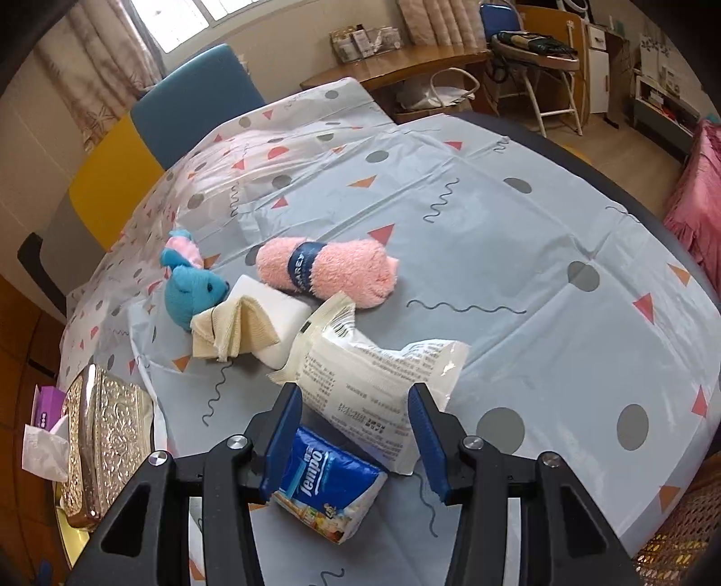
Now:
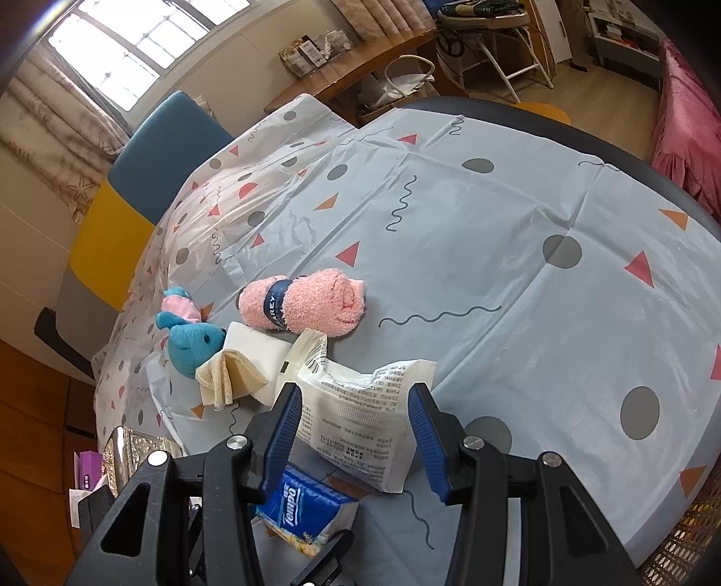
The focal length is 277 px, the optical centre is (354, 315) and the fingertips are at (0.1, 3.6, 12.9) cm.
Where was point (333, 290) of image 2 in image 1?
[373, 260]
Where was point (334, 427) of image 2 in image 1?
[359, 396]
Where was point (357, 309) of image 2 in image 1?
[389, 284]
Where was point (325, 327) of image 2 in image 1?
[355, 295]
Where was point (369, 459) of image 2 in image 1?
[390, 434]
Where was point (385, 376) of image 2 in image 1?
[424, 349]
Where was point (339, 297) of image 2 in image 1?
[377, 268]
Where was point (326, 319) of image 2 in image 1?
[360, 287]
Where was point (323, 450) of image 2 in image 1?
[339, 420]
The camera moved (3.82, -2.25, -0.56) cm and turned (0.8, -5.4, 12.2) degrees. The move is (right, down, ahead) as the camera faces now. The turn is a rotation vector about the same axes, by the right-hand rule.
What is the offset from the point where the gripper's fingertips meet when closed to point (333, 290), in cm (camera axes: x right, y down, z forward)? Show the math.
Same point in image 1: (373, 260)
Lens distortion: small
Without the rotation = (373, 260) rotated by (-0.8, 5.4, -12.2) degrees = (387, 258)
Disparity in x = 387 - 333 = 54 px
Pixels from centre = 387 - 354 = 33 px
Depth = (focal length · move right - pixels from centre · move ahead) / disparity = (277 · 3.82 - 33 · (-0.56)) / 54 = (1058.14 - (-18.48)) / 54 = 1076.62 / 54 = 19.9 cm
Right of the camera = (x - centre x) · depth / focal length = (333 - 354) · 19.9 / 277 = -1.5 cm
Down from the camera = (y - centre y) · depth / focal length = (290 - 315) · 19.9 / 277 = -1.8 cm
Offset = (right, down, depth) - fingertips = (-1.5, -1.8, 19.9) - (0.1, 3.6, 12.9) = (-1.6, -5.4, 7.0) cm
Would the fingertips close on that exact spot? no
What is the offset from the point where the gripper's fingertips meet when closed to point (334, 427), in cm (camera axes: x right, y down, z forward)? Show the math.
Same point in image 1: (359, 396)
Lens distortion: small
Without the rotation = (359, 396) rotated by (-0.8, 5.4, -12.2) degrees = (403, 395)
Disparity in x = 403 - 334 = 69 px
Pixels from centre = 403 - 354 = 49 px
Depth = (focal length · move right - pixels from centre · move ahead) / disparity = (277 · 3.82 - 49 · (-0.56)) / 69 = (1058.14 - (-27.44)) / 69 = 1085.58 / 69 = 15.7 cm
Right of the camera ≈ -1.2 cm
Down from the camera ≈ 6.8 cm
Offset = (right, down, depth) - fingertips = (-1.2, 6.8, 15.7) - (0.1, 3.6, 12.9) = (-1.3, 3.2, 2.8) cm
Would the fingertips close on that exact spot? no
